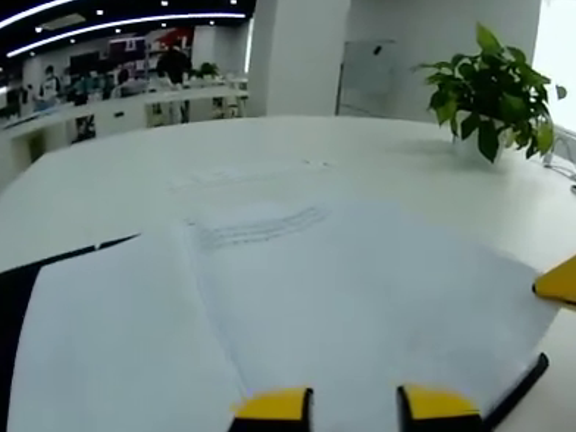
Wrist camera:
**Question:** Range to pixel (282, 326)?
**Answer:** about 7.7 in

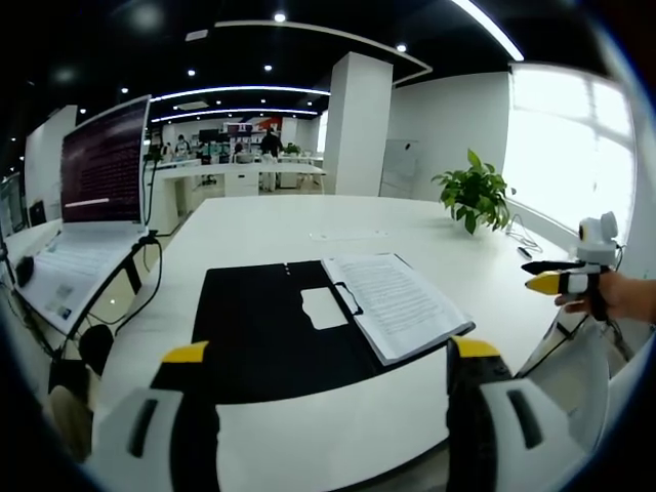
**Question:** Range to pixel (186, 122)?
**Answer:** about 194.6 in

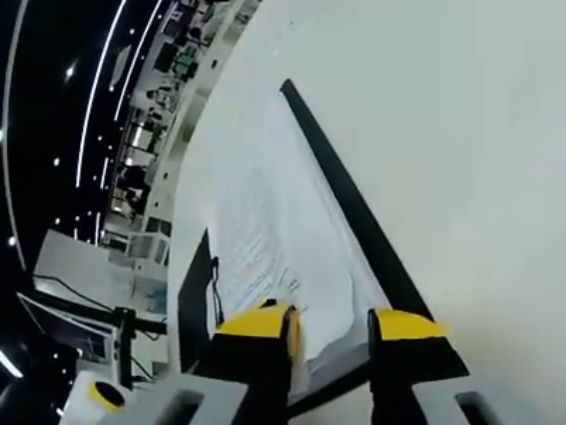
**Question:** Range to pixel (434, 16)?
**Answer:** about 5.7 in

